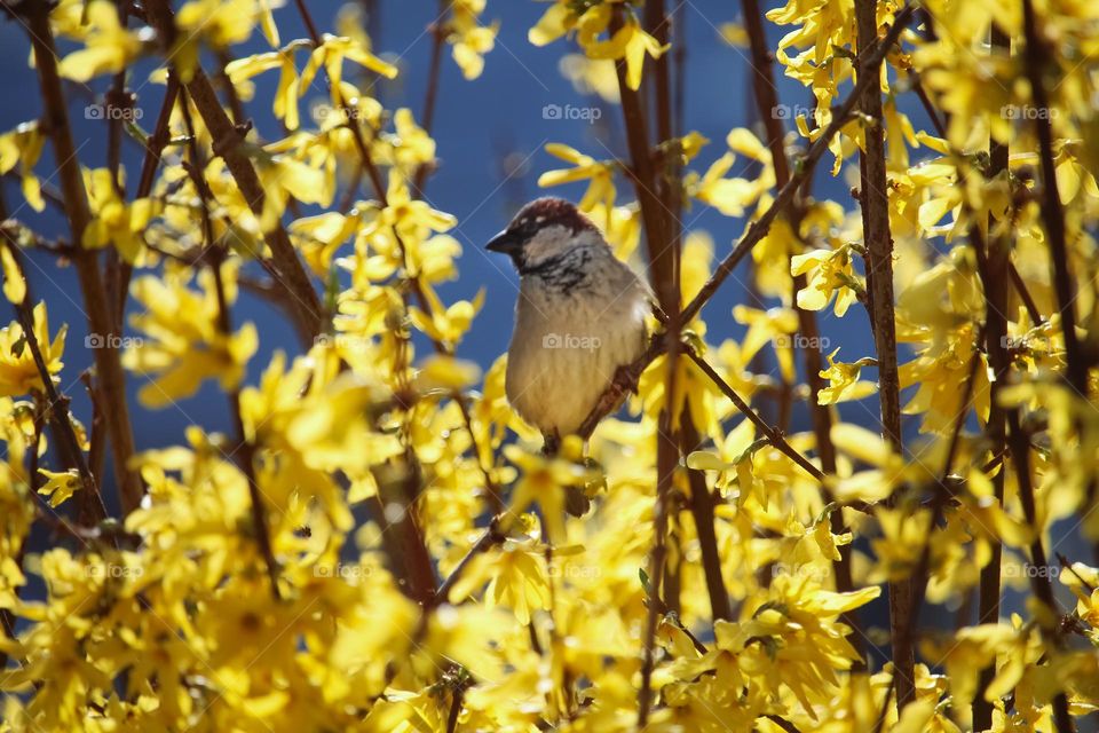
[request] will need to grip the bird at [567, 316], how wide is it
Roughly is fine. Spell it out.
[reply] two inches
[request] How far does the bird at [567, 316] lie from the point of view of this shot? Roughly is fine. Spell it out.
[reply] twenty-seven inches
